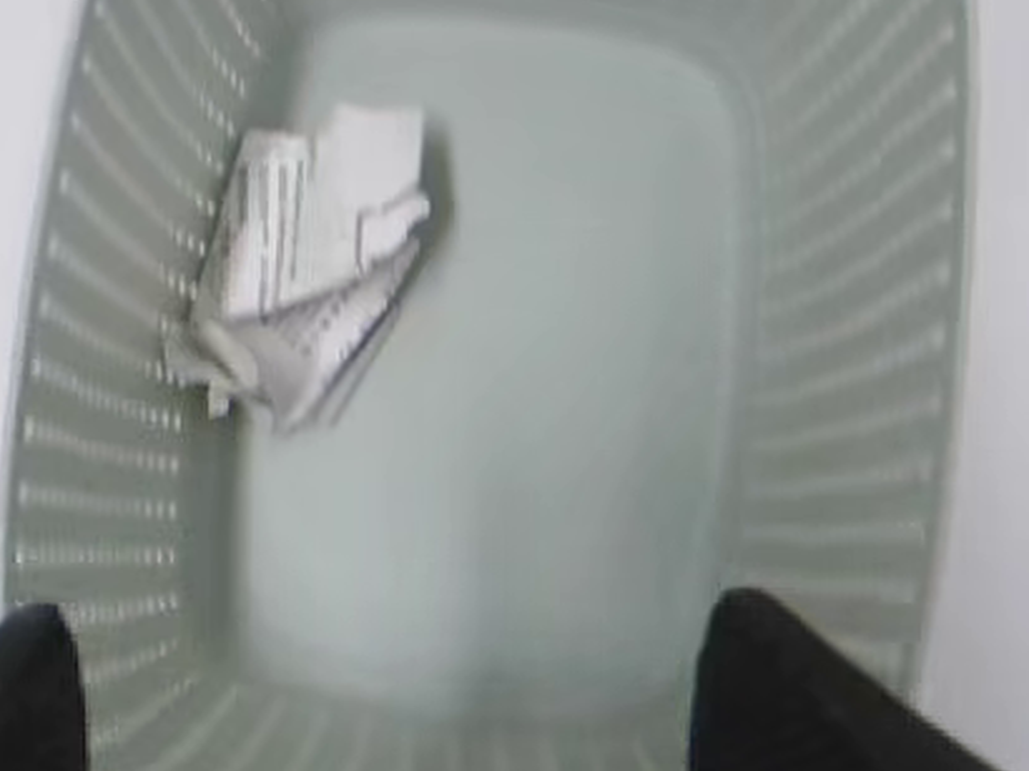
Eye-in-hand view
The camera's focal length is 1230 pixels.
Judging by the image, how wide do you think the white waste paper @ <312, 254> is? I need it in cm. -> 4.4 centimetres
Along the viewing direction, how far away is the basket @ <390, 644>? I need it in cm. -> 27.6 centimetres
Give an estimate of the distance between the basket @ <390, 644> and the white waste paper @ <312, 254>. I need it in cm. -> 8.9 centimetres
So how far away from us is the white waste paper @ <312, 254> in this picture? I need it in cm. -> 27.4 centimetres
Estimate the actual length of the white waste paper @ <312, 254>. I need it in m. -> 0.070 metres
